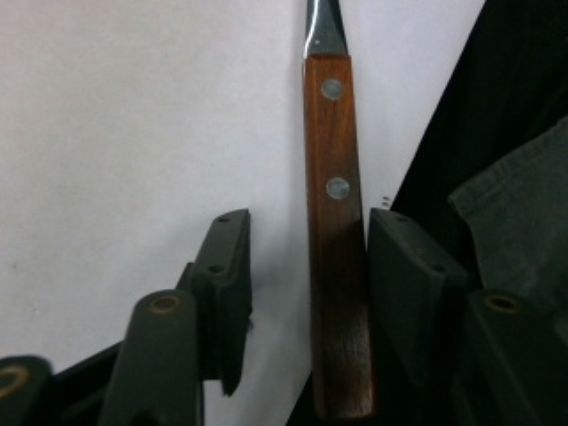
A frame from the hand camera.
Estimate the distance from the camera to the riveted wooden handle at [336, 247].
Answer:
~9.6 centimetres
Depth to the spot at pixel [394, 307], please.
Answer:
~8.1 centimetres
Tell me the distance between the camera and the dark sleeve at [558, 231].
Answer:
~18.2 centimetres
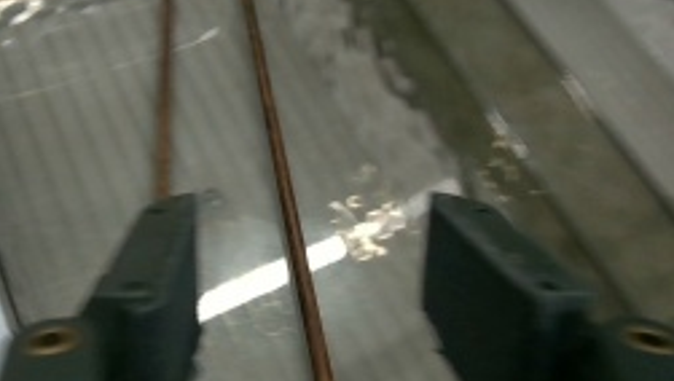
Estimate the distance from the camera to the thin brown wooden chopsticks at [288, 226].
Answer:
~23.8 centimetres
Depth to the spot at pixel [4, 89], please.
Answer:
~23.2 centimetres
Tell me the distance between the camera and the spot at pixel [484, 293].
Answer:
~8.5 centimetres
